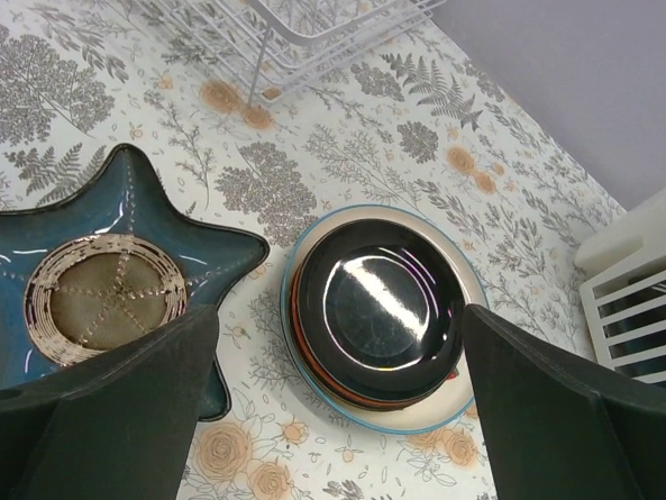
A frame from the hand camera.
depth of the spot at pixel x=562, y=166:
61 cm.
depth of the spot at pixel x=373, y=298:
36 cm.
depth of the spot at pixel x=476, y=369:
13 cm.
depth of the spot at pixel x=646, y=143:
58 cm.
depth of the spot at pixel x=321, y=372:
32 cm.
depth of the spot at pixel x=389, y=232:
38 cm.
